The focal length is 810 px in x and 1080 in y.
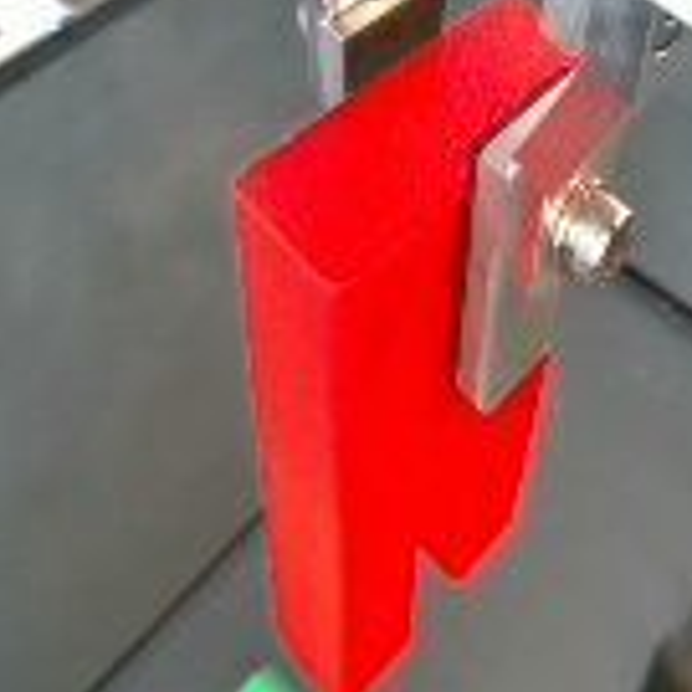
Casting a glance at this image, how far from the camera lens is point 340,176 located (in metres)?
0.130

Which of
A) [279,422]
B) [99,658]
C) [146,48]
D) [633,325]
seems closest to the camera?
[279,422]

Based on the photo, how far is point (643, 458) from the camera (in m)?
0.471

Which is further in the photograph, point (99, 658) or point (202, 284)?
point (202, 284)

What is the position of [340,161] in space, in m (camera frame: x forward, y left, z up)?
(0.131, 0.001, 0.022)

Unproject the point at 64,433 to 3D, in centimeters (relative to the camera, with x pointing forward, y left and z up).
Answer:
(40.8, 14.1, -3.3)

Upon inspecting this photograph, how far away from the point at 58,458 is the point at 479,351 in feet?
1.042

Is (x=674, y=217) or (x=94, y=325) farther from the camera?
(x=674, y=217)

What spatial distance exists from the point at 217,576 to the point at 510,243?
1.155 ft

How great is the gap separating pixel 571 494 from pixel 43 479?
28.8 cm

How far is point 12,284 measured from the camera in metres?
0.403

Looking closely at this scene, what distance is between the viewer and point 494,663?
0.405 metres

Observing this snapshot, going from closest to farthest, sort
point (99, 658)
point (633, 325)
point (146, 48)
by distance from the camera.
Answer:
point (99, 658)
point (146, 48)
point (633, 325)

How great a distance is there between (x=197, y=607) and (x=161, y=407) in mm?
84

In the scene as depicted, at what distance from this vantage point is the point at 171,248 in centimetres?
44.4

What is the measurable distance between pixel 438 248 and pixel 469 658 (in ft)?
1.023

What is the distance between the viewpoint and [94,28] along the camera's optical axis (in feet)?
1.444

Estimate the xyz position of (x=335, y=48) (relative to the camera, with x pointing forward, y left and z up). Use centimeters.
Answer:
(14.2, 0.2, 3.8)

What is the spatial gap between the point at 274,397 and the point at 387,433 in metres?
0.021

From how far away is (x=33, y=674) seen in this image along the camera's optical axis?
0.390 metres

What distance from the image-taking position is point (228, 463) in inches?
17.75

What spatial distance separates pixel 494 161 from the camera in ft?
0.385

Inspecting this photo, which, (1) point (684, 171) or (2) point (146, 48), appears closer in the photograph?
(2) point (146, 48)
